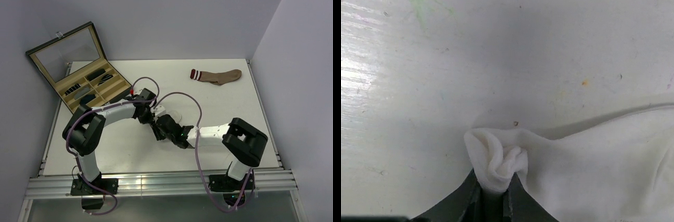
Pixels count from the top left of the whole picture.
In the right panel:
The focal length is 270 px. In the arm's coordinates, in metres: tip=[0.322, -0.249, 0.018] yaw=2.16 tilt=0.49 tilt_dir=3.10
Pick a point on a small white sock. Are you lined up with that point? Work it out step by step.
Small white sock: at (618, 167)
Going straight down, the gripper lands at: (493, 164)
Error right in the image ≈ 0.086 m
Error up in the image ≈ -0.014 m
Image right, in the arm's axes = (cos(yaw), sin(yaw)) = (cos(2.16), sin(2.16)) = (-0.556, 0.831)
Image up, in the arm's axes = (-sin(yaw), cos(yaw)) = (-0.831, -0.556)
Move = error right × image right + error up × image up = 0.086 × (-0.556, 0.831) + (-0.014) × (-0.831, -0.556) = (-0.036, 0.079) m
Target = tip + move = (0.322, -0.249) + (-0.036, 0.079) = (0.286, -0.170) m
Distance to move = √((-0.036)² + 0.079²) = 0.087 m
Lined up (within 0.02 m)? 0.087 ≥ 0.02, so no
